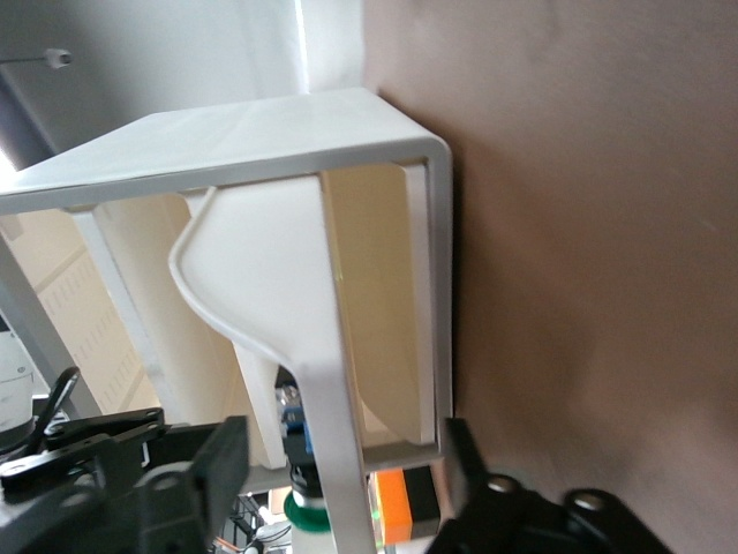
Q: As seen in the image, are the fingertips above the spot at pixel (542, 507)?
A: yes
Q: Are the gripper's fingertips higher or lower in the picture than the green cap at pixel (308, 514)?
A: higher
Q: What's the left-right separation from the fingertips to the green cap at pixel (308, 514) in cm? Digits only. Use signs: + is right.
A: -2.1
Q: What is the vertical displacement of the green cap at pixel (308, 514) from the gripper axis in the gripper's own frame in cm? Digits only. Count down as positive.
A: 5.4
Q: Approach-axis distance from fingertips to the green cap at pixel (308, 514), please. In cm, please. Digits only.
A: 4.6
